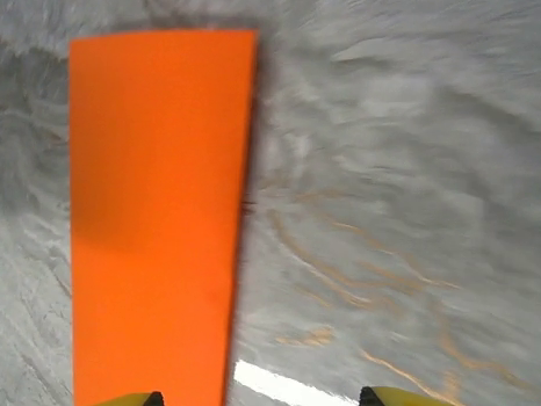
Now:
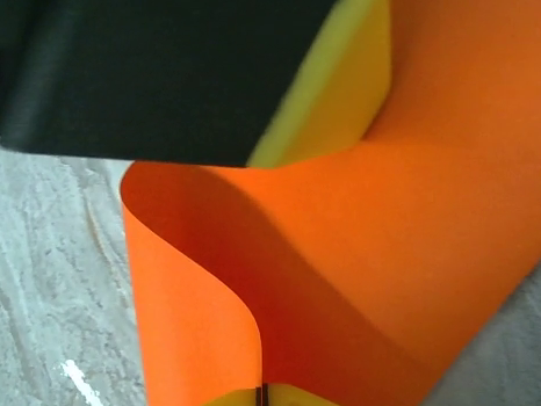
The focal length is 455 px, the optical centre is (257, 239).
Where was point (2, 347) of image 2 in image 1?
[36, 391]
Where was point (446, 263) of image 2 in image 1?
[224, 228]
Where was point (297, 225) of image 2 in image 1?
[161, 239]
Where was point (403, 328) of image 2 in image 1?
[220, 267]
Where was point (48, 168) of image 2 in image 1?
[28, 267]
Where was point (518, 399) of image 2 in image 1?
[274, 277]
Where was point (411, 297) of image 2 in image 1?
[217, 250]
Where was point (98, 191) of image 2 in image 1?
[61, 267]
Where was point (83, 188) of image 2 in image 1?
[52, 269]
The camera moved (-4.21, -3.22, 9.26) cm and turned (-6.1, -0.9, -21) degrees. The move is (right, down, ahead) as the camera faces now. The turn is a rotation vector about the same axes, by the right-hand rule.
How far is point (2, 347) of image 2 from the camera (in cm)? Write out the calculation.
In image 1: (36, 391)
Lens distortion: small
With the camera's turn undone = (36, 391) rotated by (6.1, 0.9, 21) degrees = (19, 254)
Disparity in y = 254 − 347 = -93 px
Pixels from centre = 254 − 239 = 15 px
Depth = (focal length × move down − pixels from centre × move ahead) ÷ disparity = (455 × (-3.22) − 15 × 9.26) ÷ (-93) = (-1465.1 − 138.9) ÷ (-93) = -1604 ÷ (-93) = 17.2 cm
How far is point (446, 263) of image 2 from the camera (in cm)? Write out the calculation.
In image 1: (224, 228)
Lens distortion: small
With the camera's turn undone = (224, 228) rotated by (6.1, 0.9, 21) degrees = (246, 170)
Disparity in x = 246 − 446 = -200 px
Pixels from centre = 246 − 257 = -11 px
Depth = (focal length × move right − pixels from centre × move ahead) ÷ disparity = (455 × (-4.21) − (-11) × 9.26) ÷ (-200) = (-1915.55 − (-101.86)) ÷ (-200) = -1813.69 ÷ (-200) = 9.1 cm
